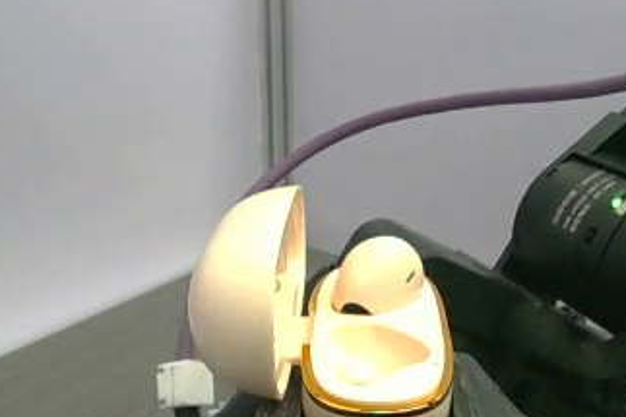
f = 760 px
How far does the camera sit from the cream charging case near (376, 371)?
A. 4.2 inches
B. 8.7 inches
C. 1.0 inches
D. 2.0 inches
A
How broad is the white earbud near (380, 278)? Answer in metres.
0.014 metres
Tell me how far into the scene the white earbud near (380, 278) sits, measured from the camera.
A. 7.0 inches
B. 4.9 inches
B
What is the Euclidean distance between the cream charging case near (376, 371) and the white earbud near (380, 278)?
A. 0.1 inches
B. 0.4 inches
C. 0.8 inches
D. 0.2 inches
C
